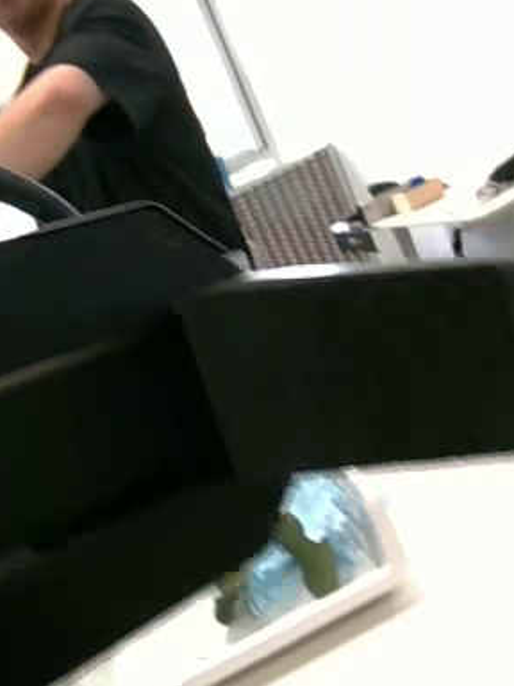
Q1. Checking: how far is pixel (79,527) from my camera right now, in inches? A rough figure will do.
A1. Looks like 4 in.

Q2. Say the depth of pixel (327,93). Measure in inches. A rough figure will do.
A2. Close to 173 in.

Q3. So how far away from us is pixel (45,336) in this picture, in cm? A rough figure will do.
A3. Roughly 10 cm from the viewpoint.

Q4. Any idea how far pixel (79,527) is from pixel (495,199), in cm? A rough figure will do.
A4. I get 269 cm.

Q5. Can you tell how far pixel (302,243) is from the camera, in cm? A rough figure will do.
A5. Depth: 473 cm.

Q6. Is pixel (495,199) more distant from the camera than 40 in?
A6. yes

